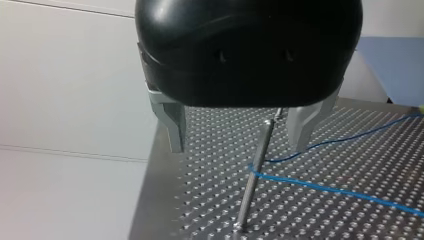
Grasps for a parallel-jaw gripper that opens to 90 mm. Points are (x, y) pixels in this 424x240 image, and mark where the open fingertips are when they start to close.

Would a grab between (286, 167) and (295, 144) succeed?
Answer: No

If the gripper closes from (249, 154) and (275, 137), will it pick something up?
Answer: Yes

